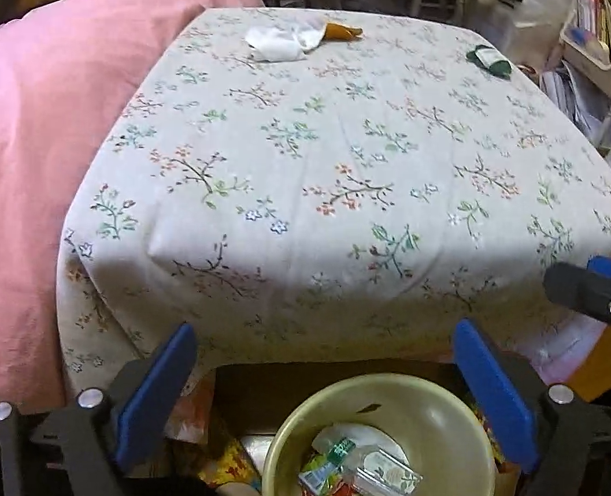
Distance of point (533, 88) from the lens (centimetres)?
38.3 cm
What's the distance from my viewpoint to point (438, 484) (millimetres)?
347 mm
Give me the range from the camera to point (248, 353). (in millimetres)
283 mm
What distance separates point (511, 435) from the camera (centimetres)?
6.5 cm
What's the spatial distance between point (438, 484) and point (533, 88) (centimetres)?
54.2 cm
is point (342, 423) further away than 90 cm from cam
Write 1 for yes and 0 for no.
0
